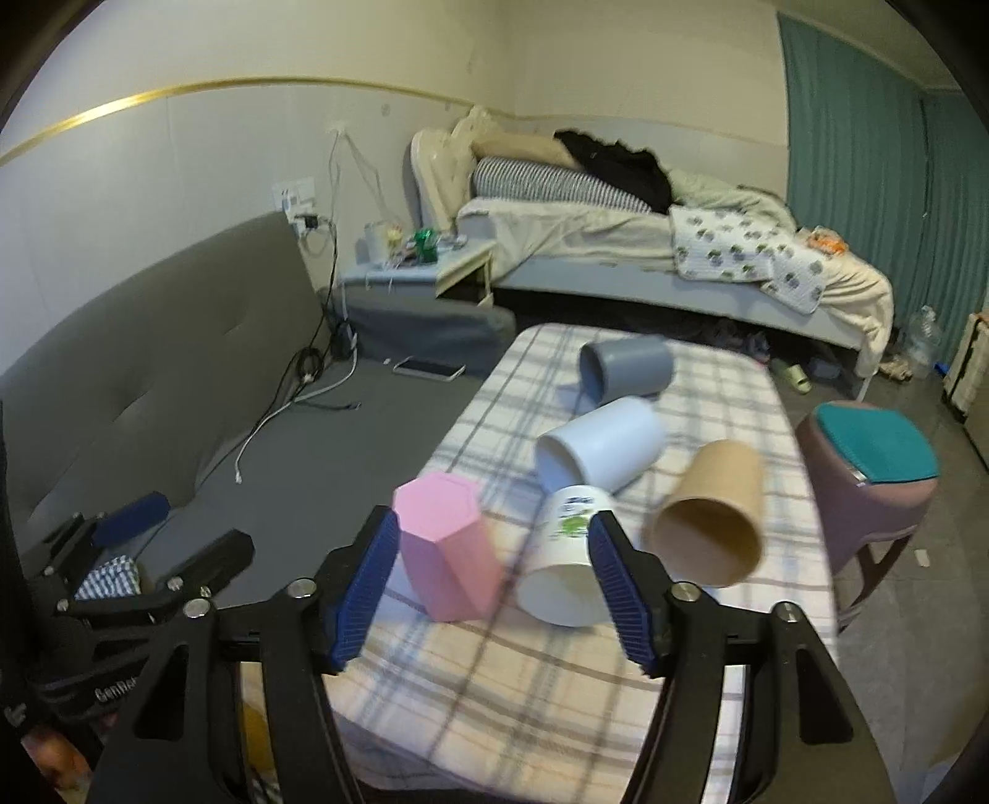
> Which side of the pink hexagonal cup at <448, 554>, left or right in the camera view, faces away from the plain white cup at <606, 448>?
left
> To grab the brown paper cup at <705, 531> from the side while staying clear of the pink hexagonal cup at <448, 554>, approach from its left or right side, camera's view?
right
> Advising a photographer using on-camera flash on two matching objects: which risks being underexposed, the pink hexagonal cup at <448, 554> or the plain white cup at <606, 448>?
the plain white cup
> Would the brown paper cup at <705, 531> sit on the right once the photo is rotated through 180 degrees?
no
